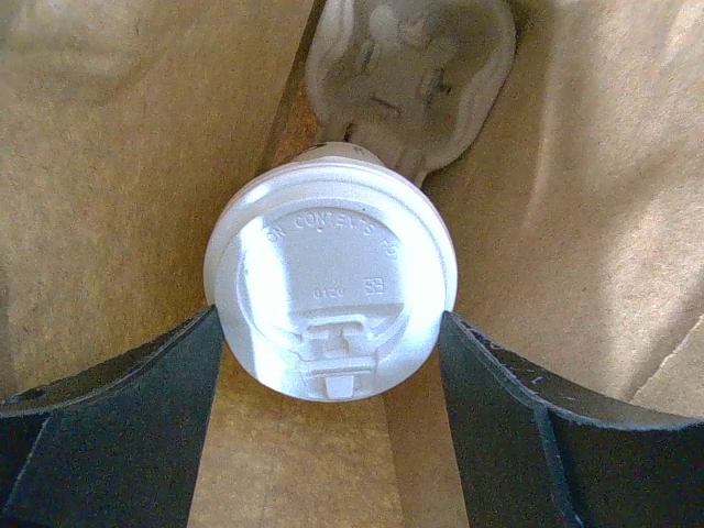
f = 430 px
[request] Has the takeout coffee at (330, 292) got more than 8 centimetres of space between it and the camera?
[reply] Yes
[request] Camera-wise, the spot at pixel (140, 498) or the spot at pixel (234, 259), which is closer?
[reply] The spot at pixel (140, 498)
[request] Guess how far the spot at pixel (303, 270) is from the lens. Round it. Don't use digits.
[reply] Fourteen centimetres
